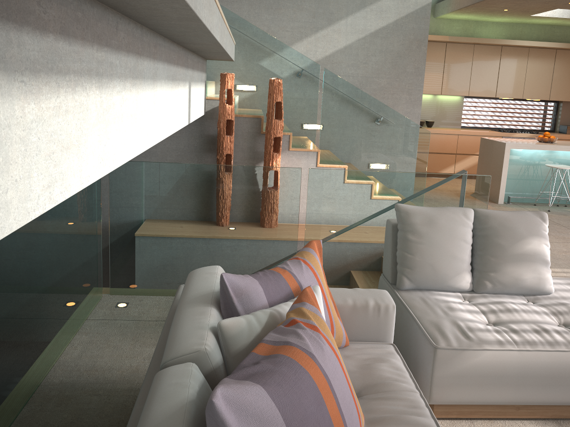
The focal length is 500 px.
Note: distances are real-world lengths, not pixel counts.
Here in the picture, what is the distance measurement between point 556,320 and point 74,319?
2.72 meters

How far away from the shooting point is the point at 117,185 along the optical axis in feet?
11.3

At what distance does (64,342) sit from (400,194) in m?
2.35

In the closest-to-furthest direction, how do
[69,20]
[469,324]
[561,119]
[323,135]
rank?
1. [69,20]
2. [469,324]
3. [323,135]
4. [561,119]

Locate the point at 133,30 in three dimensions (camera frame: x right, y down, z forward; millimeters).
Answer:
(-625, -757, 2001)

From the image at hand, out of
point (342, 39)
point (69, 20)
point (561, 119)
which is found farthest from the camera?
point (561, 119)

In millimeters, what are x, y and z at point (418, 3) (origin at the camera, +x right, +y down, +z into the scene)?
(1806, -2838, 6506)

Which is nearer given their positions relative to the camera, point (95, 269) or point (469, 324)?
point (469, 324)

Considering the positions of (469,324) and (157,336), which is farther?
(157,336)

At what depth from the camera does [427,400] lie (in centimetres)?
242

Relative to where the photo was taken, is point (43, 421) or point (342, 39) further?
point (342, 39)

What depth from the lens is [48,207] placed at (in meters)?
1.25

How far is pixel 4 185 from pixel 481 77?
9.41 m

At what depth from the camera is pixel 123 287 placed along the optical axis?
3626 millimetres

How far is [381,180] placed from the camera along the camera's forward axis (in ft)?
11.6

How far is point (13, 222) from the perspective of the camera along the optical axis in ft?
3.52

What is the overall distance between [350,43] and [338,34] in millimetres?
206

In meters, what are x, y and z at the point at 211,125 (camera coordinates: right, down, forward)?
(-0.80, -0.96, 5.37)

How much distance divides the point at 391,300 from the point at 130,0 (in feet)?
5.56

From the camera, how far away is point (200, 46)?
130 inches

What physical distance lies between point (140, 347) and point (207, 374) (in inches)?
63.1

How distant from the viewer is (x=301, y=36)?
6.52 meters

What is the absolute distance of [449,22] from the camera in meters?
9.14
